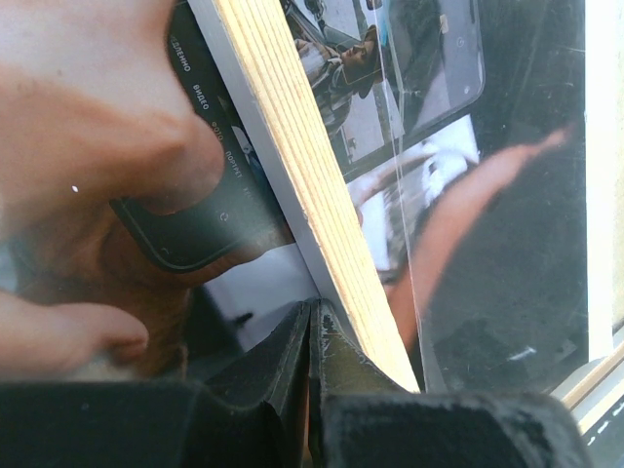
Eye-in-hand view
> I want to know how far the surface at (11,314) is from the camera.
11.4 centimetres
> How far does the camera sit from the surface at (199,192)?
12.6 centimetres
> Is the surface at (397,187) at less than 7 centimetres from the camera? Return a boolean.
false
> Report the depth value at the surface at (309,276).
15.0 centimetres
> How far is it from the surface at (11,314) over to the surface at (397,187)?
12.5 centimetres
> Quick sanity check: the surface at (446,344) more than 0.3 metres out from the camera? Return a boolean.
false
